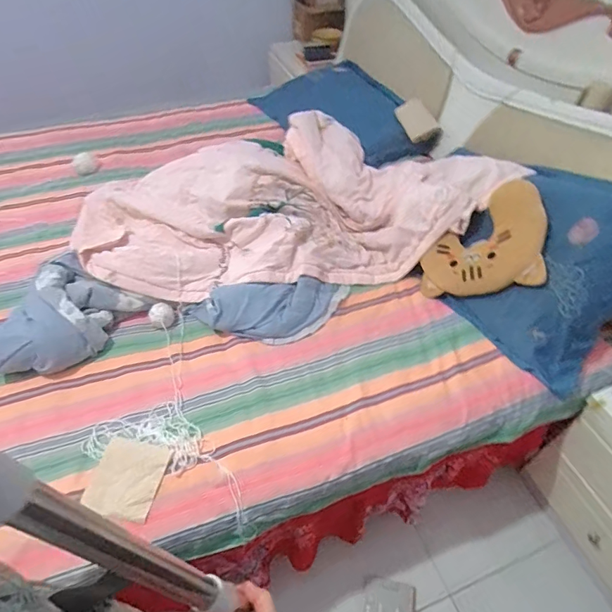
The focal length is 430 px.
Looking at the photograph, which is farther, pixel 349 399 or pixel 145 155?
pixel 145 155

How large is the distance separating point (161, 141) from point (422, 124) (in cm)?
96.5

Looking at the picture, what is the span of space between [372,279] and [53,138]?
4.489ft

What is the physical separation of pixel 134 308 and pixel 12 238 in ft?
1.757

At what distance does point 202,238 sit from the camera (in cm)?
113.2

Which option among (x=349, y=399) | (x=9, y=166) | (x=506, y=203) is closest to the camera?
(x=349, y=399)

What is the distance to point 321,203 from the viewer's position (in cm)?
122.9

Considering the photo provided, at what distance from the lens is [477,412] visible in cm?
91.5

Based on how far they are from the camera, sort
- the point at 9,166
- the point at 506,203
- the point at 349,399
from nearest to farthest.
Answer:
the point at 349,399 < the point at 506,203 < the point at 9,166

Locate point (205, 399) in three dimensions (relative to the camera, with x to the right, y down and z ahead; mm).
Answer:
(-219, 202, 923)

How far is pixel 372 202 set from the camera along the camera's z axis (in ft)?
3.892

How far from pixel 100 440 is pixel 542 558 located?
1.175 metres

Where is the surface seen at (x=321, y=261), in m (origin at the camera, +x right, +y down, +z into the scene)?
(0.041, -0.117, 1.115)

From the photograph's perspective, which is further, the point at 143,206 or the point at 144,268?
the point at 143,206

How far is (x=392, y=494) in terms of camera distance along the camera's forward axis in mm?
982

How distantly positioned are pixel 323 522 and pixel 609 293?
0.776m

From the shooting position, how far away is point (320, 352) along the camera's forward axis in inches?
39.39

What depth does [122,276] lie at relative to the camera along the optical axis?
103.4 cm

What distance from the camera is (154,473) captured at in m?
0.812

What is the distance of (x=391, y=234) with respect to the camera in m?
1.154

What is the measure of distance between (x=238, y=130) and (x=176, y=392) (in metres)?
1.135

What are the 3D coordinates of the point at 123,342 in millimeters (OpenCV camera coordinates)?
(-436, 88, 1018)
